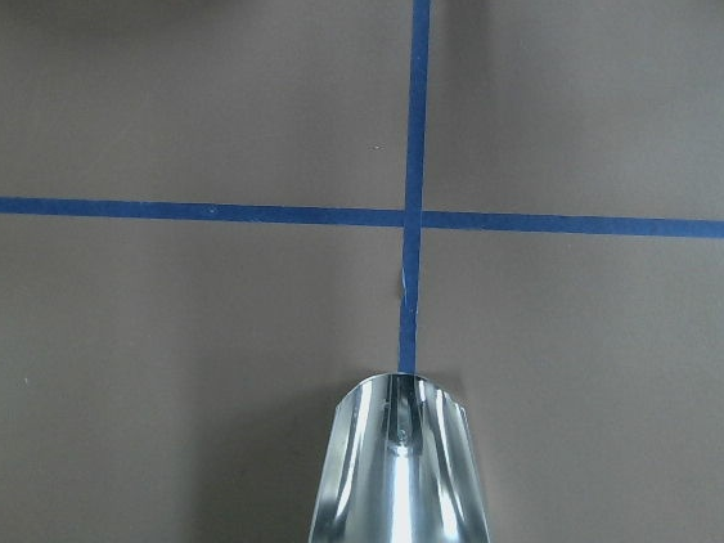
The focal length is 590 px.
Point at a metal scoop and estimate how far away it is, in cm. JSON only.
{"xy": [386, 427], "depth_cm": 32.9}
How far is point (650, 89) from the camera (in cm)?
34.4
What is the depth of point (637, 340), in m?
0.34
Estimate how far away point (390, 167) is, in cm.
34.9
